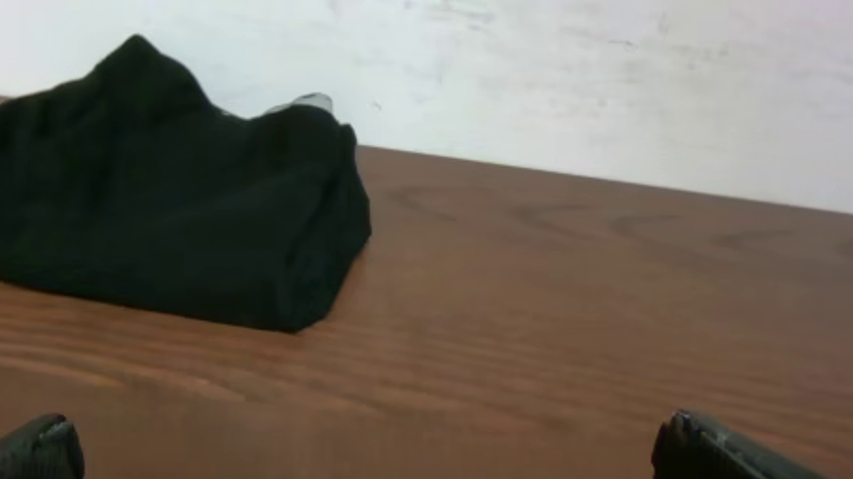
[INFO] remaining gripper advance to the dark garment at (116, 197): 31 centimetres.
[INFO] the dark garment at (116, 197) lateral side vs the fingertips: Left.
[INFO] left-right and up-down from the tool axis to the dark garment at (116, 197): 17 centimetres left, then 9 centimetres down.
